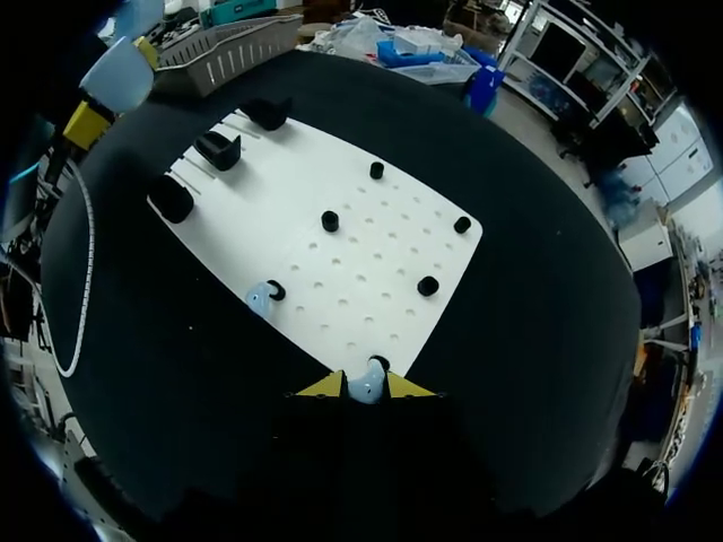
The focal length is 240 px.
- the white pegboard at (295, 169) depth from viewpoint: 17.8 cm
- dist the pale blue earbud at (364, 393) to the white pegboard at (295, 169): 17.6 cm
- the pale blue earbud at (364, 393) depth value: 12.1 cm
